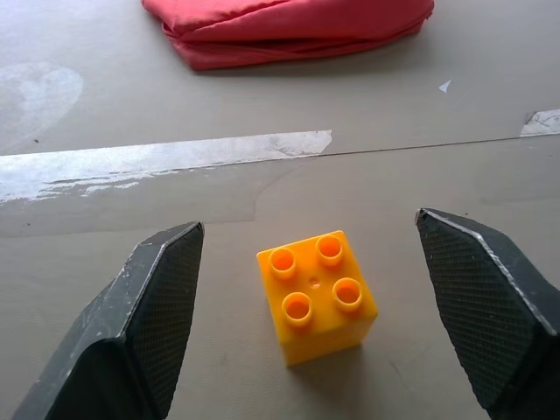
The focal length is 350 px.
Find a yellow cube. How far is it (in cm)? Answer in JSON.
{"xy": [316, 293], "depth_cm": 10.3}
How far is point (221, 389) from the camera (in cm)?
11.7
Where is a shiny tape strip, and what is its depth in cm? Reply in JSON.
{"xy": [157, 157], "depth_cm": 18.7}
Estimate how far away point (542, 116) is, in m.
0.189
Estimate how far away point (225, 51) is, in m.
0.229
